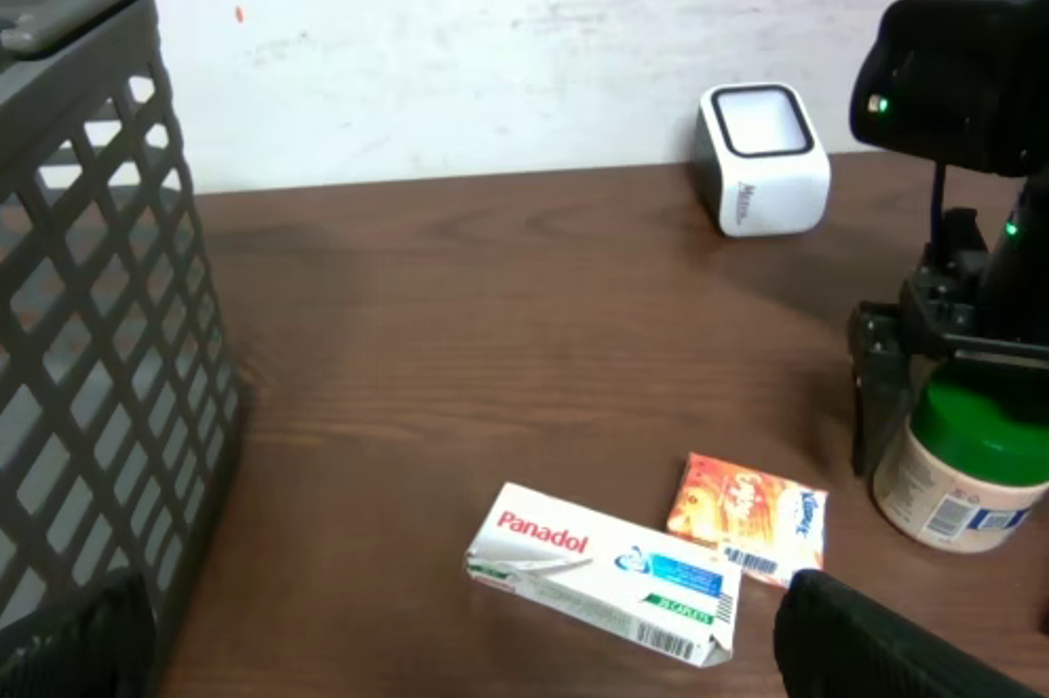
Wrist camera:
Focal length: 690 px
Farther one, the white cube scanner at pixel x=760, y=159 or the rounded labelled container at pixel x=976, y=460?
white cube scanner
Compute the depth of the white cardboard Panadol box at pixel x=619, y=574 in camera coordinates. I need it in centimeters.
33.2
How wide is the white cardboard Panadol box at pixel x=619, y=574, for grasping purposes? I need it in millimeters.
52
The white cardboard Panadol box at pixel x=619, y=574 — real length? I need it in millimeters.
126
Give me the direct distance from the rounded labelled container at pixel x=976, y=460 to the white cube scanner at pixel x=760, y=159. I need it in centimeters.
30.7
